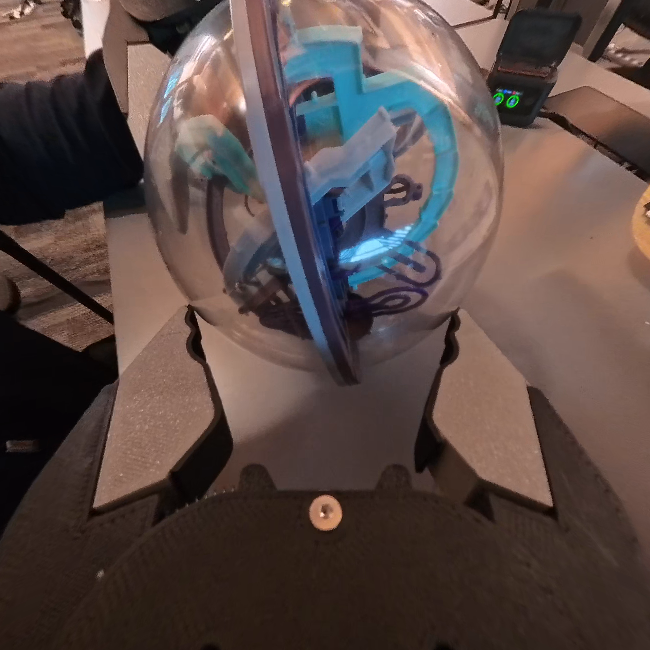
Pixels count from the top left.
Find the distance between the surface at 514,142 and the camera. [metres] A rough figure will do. roughly 0.35 metres
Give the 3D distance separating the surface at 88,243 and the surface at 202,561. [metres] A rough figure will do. roughly 1.74 metres
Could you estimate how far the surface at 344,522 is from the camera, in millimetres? roughly 49 millimetres
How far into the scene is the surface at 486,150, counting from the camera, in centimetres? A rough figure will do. roughly 9 centimetres
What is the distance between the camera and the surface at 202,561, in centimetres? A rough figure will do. roughly 4 centimetres
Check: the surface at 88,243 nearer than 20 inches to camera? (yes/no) no
